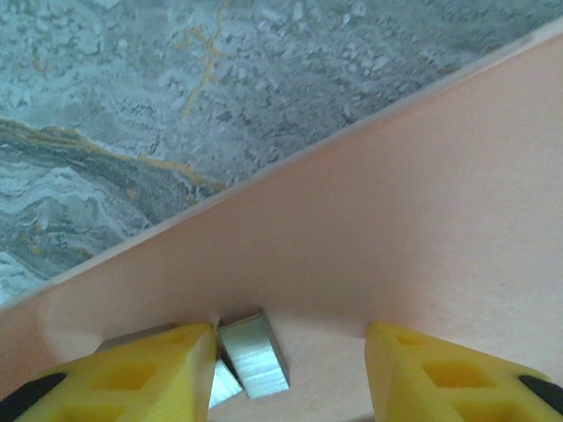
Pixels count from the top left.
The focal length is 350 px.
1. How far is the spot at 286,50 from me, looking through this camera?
0.080 meters
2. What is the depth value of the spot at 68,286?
0.096 meters
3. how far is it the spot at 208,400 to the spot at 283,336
0.026 meters
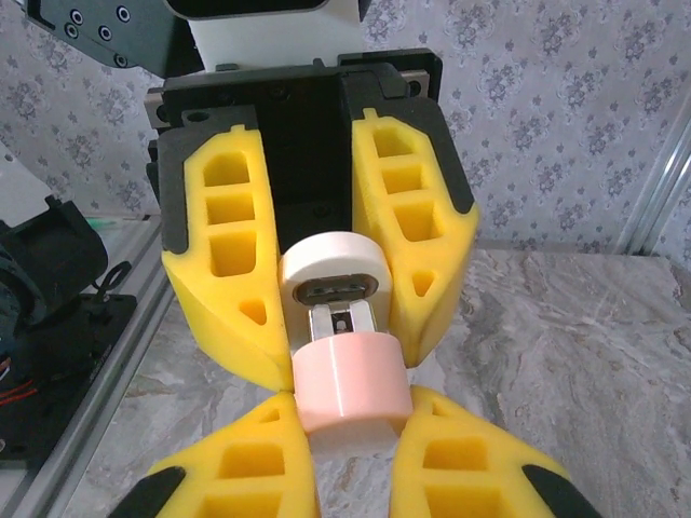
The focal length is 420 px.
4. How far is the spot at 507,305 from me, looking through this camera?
0.516 meters
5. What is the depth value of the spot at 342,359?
0.076 meters
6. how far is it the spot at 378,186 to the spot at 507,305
0.458 meters
